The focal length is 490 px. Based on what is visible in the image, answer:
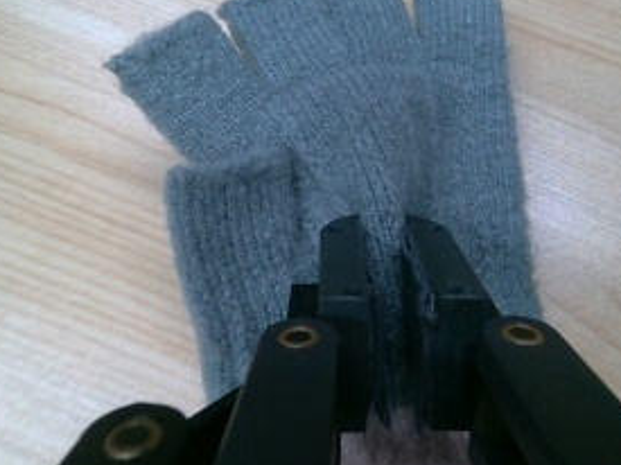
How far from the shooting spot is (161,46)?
5.23 inches

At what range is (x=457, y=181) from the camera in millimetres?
120

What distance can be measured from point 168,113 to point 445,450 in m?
0.105

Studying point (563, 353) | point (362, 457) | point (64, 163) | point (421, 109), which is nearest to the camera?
point (563, 353)

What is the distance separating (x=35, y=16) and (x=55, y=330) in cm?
9.7

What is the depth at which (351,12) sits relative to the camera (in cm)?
13.4

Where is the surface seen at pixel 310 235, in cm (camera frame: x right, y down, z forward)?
(0.0, 0.1, 11.8)

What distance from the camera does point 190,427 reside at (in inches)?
2.43

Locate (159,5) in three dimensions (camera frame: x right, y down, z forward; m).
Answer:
(-0.047, -0.070, 0.153)

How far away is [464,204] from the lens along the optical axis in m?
0.118

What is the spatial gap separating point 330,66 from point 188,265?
6.2 centimetres

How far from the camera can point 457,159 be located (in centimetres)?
12.2

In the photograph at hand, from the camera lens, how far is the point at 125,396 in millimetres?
131

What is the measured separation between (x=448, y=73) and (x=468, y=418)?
3.56 inches

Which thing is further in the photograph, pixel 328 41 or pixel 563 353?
pixel 328 41

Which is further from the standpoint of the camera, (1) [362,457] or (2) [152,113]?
(2) [152,113]

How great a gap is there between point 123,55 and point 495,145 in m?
0.105

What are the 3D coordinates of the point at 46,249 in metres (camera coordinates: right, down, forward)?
(-0.073, 0.005, 0.140)

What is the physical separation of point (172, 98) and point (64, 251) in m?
0.053

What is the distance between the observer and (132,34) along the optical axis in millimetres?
151

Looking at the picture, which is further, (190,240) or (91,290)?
(91,290)

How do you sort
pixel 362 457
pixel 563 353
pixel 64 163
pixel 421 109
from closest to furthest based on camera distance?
1. pixel 563 353
2. pixel 362 457
3. pixel 421 109
4. pixel 64 163

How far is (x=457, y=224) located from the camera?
11.7cm
